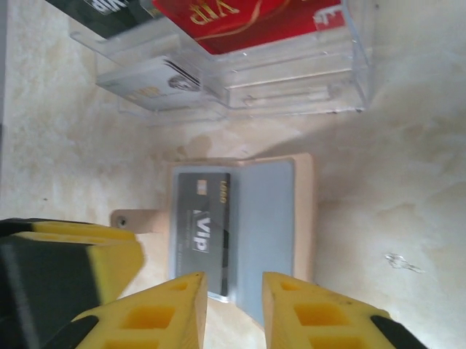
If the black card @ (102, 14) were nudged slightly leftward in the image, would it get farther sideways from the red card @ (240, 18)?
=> Yes.
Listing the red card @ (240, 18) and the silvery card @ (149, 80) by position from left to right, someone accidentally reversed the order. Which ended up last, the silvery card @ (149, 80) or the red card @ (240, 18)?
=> The silvery card.
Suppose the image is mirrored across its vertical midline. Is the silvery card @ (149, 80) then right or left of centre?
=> Right.
